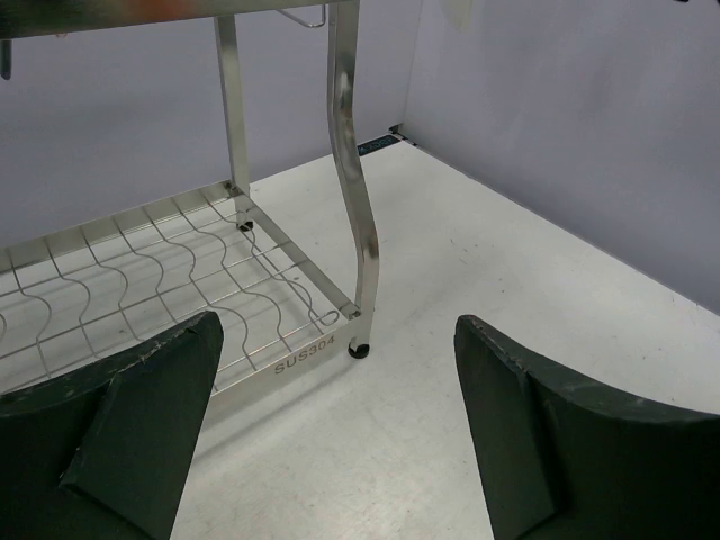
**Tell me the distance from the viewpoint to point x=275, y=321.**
Roughly 51.2 cm

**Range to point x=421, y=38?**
Roughly 79.5 cm

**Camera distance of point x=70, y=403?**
Roughly 7.4 cm

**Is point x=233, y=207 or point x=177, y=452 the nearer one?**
Point x=177, y=452

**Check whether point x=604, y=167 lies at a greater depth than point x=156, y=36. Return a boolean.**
True

